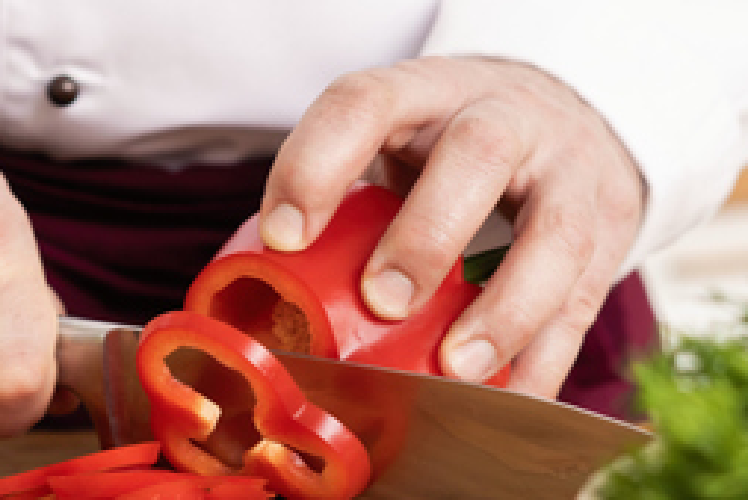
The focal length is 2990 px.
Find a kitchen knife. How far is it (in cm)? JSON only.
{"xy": [391, 424], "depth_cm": 99.8}
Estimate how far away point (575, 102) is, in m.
1.081
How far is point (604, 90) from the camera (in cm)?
108.6
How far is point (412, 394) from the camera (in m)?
0.986
